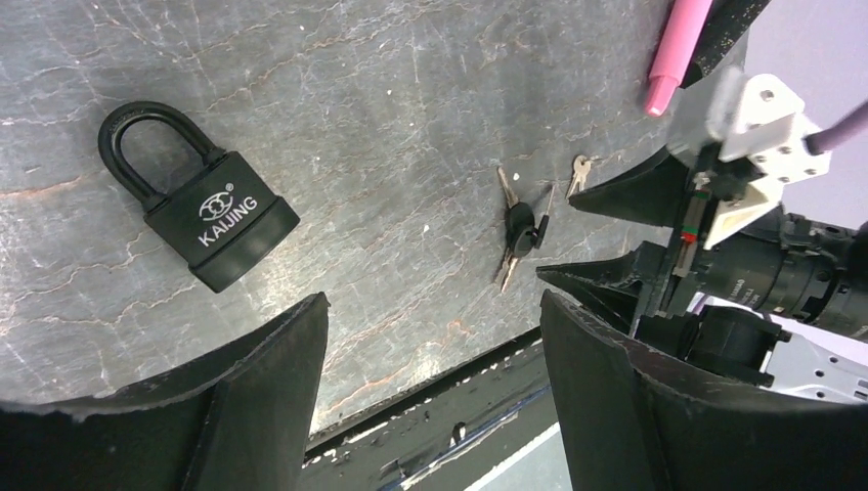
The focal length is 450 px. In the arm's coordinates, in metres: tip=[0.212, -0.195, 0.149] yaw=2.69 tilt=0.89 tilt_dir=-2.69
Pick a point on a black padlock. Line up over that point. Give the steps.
Black padlock: pixel (221, 220)
Where the gripper would land: (287, 235)
Offset right in the image ≈ -0.040 m
Offset up in the image ≈ 0.017 m
Image right, in the arm's axes = (cos(yaw), sin(yaw)) = (cos(2.69), sin(2.69)) = (-0.900, 0.436)
Image up, in the arm's axes = (-sin(yaw), cos(yaw)) = (-0.436, -0.900)
Move = offset right × image right + offset up × image up = -0.040 × (-0.900, 0.436) + 0.017 × (-0.436, -0.900) = (0.029, -0.033) m
New position = tip + move = (0.212, -0.195) + (0.029, -0.033) = (0.241, -0.228) m
Length of the move = √(0.029² + (-0.033)²) = 0.044 m
Lined up before moving (within 0.02 m)? 0.044 ≥ 0.02, so no
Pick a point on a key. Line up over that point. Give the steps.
Key: pixel (582, 163)
Where the gripper would land: (287, 235)
Offset right in the image ≈ 0.284 m
Offset up in the image ≈ 0.037 m
Image right, in the arm's axes = (cos(yaw), sin(yaw)) = (cos(2.69), sin(2.69)) = (-0.900, 0.436)
Image up, in the arm's axes = (-sin(yaw), cos(yaw)) = (-0.436, -0.900)
Move = offset right × image right + offset up × image up = 0.284 × (-0.900, 0.436) + 0.037 × (-0.436, -0.900) = (-0.272, 0.091) m
New position = tip + move = (0.212, -0.195) + (-0.272, 0.091) = (-0.060, -0.104) m
Length of the move = √((-0.272)² + 0.091²) = 0.287 m
Lined up before moving (within 0.02 m)? 0.287 ≥ 0.02, so no
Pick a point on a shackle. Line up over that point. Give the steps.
Shackle: pixel (136, 112)
Where the gripper would land: (287, 235)
Offset right in the image ≈ -0.068 m
Offset up in the image ≈ 0.066 m
Image right, in the arm's axes = (cos(yaw), sin(yaw)) = (cos(2.69), sin(2.69)) = (-0.900, 0.436)
Image up, in the arm's axes = (-sin(yaw), cos(yaw)) = (-0.436, -0.900)
Move = offset right × image right + offset up × image up = -0.068 × (-0.900, 0.436) + 0.066 × (-0.436, -0.900) = (0.032, -0.089) m
New position = tip + move = (0.212, -0.195) + (0.032, -0.089) = (0.244, -0.284) m
Length of the move = √(0.032² + (-0.089)²) = 0.095 m
Lined up before moving (within 0.02 m)? 0.095 ≥ 0.02, so no
